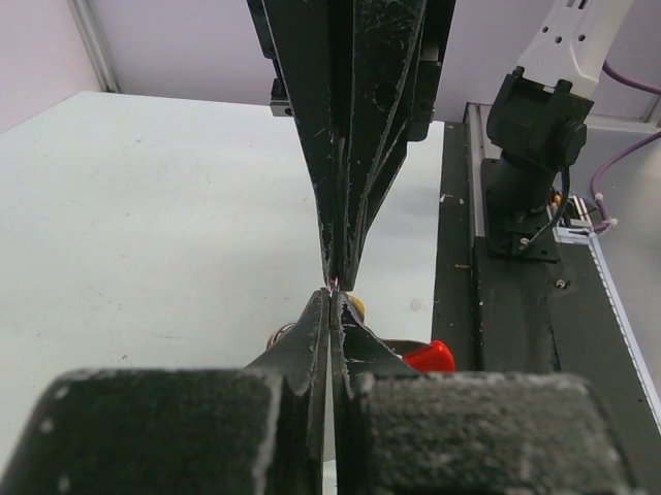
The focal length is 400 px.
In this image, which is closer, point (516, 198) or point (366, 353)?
point (366, 353)

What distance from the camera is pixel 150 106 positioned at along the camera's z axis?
2.354 feet

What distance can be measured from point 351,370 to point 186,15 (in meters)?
0.822

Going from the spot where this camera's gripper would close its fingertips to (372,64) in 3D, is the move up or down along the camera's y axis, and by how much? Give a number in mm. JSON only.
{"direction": "up", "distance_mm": 74}

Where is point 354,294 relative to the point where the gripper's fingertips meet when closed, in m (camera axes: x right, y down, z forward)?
(0.022, 0.023, 0.230)

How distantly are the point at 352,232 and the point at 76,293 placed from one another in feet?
1.115

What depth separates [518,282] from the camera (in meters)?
0.391

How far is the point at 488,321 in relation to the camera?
355mm

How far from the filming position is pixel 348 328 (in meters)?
0.105

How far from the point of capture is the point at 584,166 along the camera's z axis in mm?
564

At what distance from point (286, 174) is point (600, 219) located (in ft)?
1.274

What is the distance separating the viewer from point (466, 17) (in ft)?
2.097

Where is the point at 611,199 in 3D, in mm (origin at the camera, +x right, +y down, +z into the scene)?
(350, -65, 503)

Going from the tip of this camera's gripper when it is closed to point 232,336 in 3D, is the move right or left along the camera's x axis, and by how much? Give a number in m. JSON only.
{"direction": "left", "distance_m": 0.084}

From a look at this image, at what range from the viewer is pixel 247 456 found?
31 mm

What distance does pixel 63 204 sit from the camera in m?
0.487

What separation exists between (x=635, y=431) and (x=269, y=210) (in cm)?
39.3

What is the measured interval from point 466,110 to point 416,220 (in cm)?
36.6

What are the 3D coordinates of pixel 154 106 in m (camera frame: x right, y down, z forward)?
(-0.320, -0.257, 0.714)

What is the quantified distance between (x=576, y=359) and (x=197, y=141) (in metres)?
0.559

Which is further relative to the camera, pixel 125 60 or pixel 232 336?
pixel 125 60

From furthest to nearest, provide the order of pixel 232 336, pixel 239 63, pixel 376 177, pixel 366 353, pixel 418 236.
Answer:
1. pixel 239 63
2. pixel 418 236
3. pixel 232 336
4. pixel 376 177
5. pixel 366 353

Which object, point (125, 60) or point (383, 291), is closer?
point (383, 291)

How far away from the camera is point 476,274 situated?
1.314ft

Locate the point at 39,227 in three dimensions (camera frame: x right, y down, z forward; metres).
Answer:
(-0.335, -0.027, 0.454)

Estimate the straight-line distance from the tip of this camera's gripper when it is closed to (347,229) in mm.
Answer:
27

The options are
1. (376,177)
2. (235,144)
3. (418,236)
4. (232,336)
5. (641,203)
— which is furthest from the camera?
(235,144)
